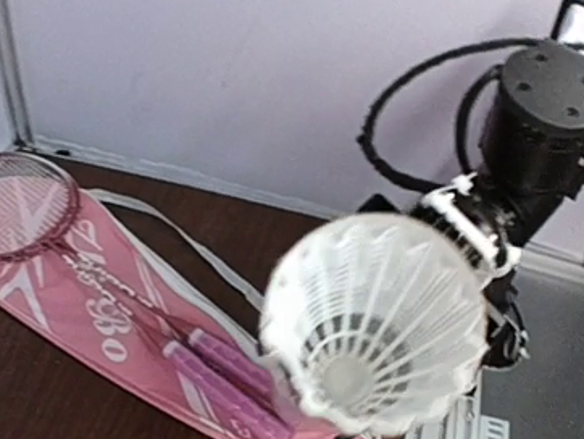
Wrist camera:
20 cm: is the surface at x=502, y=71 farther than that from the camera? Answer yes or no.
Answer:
yes
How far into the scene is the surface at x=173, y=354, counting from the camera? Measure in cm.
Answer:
58.3 cm
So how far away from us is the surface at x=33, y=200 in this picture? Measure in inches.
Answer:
29.6 in
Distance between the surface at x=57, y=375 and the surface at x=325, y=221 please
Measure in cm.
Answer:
44.1 cm
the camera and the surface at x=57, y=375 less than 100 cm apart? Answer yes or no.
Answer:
yes
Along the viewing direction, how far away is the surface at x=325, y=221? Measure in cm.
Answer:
81.5 cm
